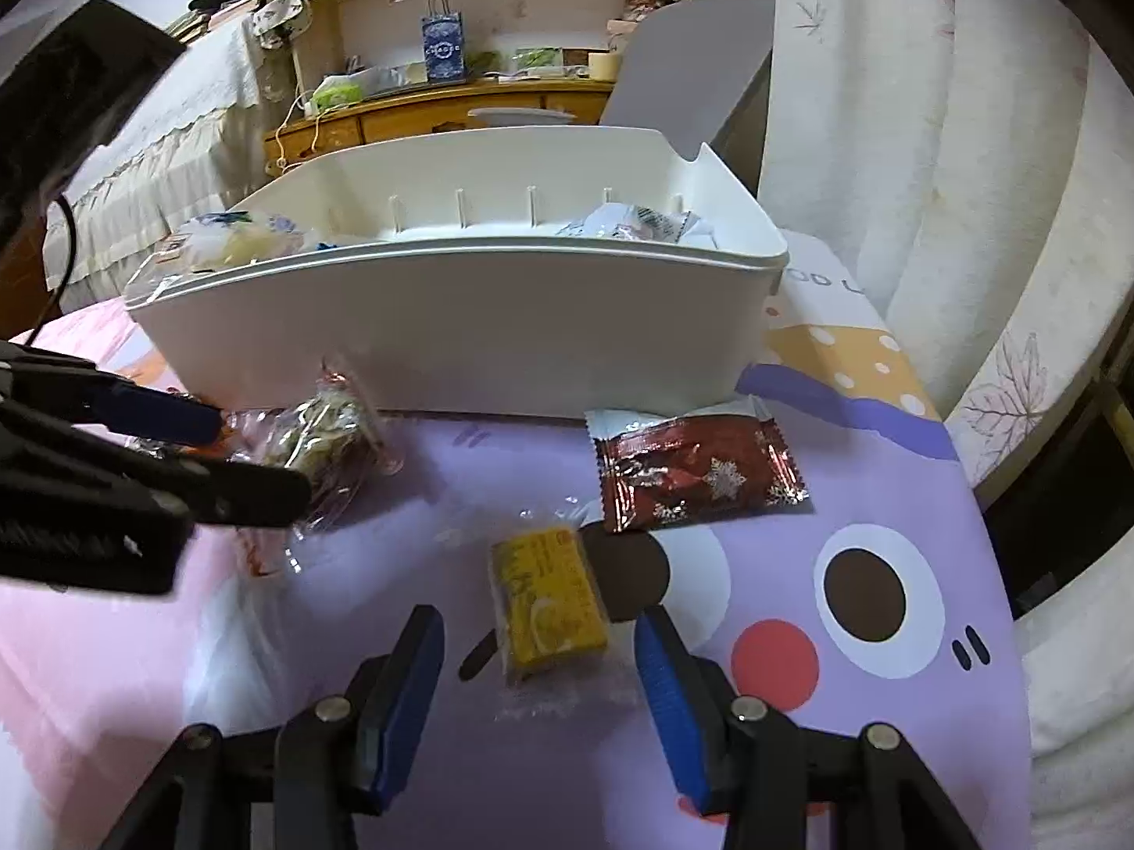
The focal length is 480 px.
<question>Determine the distance from the white bin seen at (456, 301) to the yellow packet seen at (552, 615).</question>
<answer>10.8cm</answer>
<question>How wide does the hand have to open to take the yellow packet seen at (552, 615)?</question>
<answer>2.9cm</answer>
<question>checking depth order, the yellow packet seen at (552, 615) or the white bin seen at (456, 301) nearer the camera?</question>
<answer>The yellow packet</answer>
